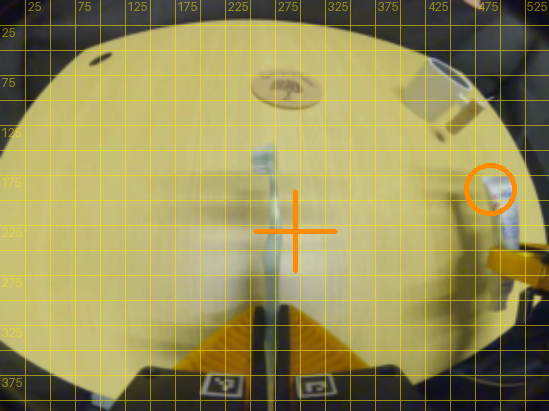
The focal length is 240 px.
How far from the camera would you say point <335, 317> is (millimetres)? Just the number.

194

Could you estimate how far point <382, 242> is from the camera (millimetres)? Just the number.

227

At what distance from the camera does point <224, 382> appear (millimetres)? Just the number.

55

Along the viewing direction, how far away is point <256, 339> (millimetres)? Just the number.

99

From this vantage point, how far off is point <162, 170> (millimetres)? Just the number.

228

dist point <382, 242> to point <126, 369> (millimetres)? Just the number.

318

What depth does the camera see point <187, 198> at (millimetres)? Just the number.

220

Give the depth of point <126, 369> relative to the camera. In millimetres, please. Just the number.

146

